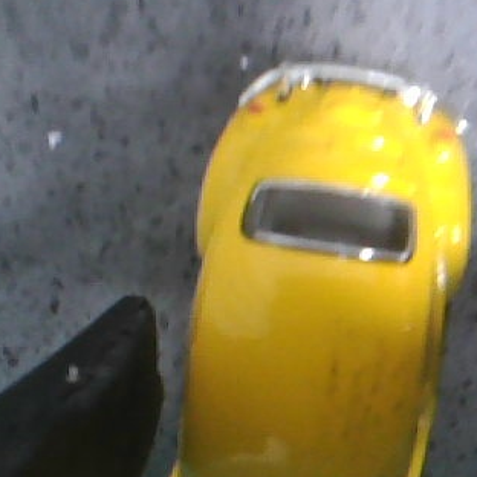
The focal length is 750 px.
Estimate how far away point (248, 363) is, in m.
0.10
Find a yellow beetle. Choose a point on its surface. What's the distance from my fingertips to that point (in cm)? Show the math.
Where the fingertips would meet: pixel (333, 384), depth ≈ 11.6 cm
Yellow beetle: pixel (332, 231), depth ≈ 10.7 cm
Ahead = object depth - fingertip depth = 10.7 - 11.6 = -0.9 cm
Right of the fingertips ≈ 0.0 cm
Down from the fingertips ≈ -2.4 cm
Total distance = √(ahead² + right² + down²) = √((-0.9)² + 0.0² + (-2.4)²) = 2.6 cm
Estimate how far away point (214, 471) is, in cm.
10.6
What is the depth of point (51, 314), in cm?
14.6
